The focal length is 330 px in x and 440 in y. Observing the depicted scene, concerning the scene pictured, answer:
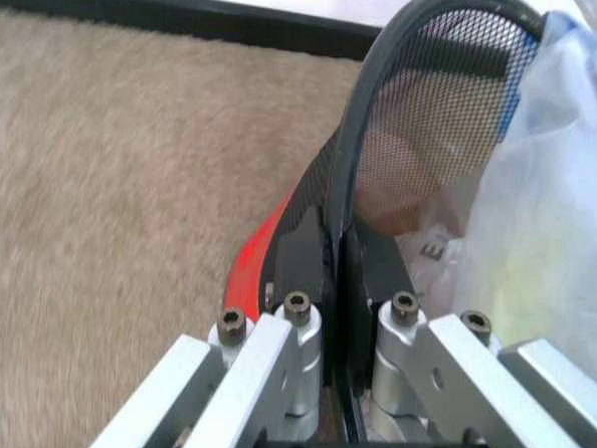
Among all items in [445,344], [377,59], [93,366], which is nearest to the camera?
[445,344]

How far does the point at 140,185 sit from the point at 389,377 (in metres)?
0.340

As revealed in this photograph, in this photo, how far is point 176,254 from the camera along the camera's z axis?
355mm

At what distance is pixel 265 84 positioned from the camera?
1.378ft

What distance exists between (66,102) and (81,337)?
0.629ft

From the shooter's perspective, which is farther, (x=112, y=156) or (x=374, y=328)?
(x=112, y=156)

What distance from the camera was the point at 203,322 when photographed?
13.81 inches

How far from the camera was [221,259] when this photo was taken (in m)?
0.368

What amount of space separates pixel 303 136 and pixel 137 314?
0.249 metres

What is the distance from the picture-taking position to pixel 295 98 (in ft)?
1.407

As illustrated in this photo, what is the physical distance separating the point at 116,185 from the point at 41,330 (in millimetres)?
127

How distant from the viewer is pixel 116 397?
320mm

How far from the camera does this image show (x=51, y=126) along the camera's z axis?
0.348m

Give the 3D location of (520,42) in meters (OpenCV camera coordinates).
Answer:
(0.121, -0.074, 0.175)

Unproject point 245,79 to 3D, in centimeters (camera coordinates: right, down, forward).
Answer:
(-6.7, -13.7, 41.4)

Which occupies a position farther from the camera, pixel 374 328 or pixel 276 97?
pixel 276 97

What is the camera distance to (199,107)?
392mm

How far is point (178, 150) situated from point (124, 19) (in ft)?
0.428

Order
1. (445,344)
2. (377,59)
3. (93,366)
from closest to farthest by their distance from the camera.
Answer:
(445,344)
(377,59)
(93,366)

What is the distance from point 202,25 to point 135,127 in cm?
12.1

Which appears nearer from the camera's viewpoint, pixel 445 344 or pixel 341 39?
pixel 445 344

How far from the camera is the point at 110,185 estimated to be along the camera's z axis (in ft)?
1.152

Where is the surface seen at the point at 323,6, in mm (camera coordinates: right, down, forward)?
(29, -191, 379)
